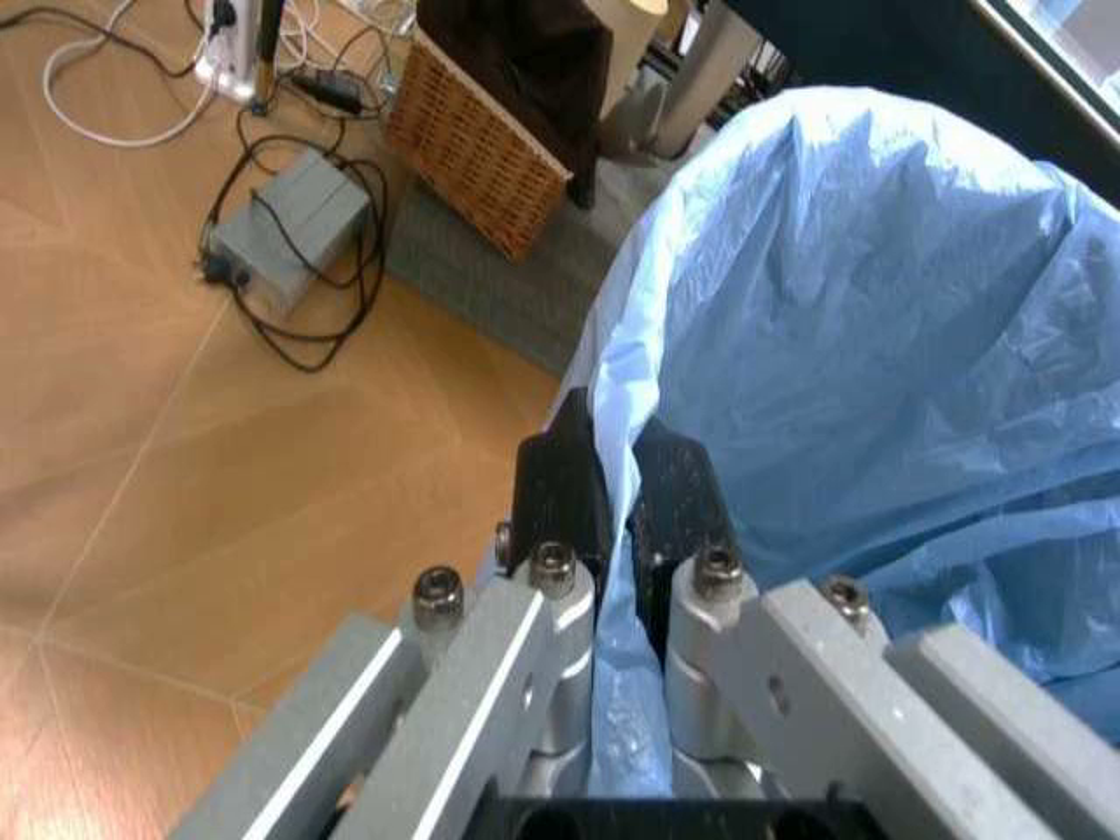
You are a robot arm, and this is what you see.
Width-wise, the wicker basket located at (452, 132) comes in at 17.4 cm.
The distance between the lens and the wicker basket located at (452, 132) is 93.5 cm.
